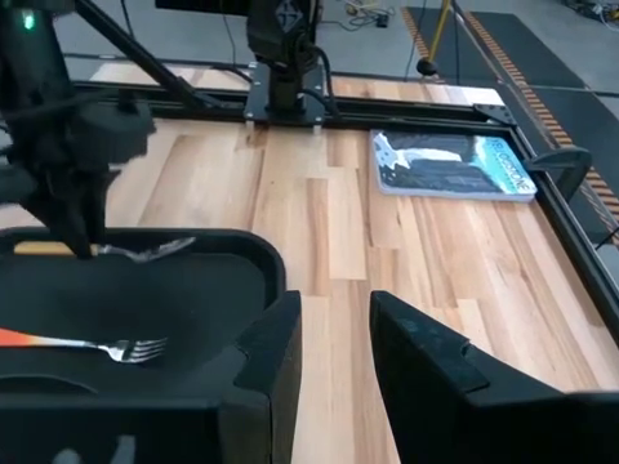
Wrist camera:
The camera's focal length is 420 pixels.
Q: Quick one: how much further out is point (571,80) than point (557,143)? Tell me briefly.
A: Point (571,80) is farther from the camera than point (557,143) by 62.6 cm.
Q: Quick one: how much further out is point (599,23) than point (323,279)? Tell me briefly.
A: Point (599,23) is farther from the camera than point (323,279) by 345.8 cm.
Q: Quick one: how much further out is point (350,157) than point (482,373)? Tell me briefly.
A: Point (350,157) is farther from the camera than point (482,373) by 56.2 cm.
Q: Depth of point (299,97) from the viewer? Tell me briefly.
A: The range from the camera to point (299,97) is 66.3 cm.
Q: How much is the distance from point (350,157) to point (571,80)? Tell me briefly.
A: A straight line from point (350,157) to point (571,80) would be 309.9 cm long.
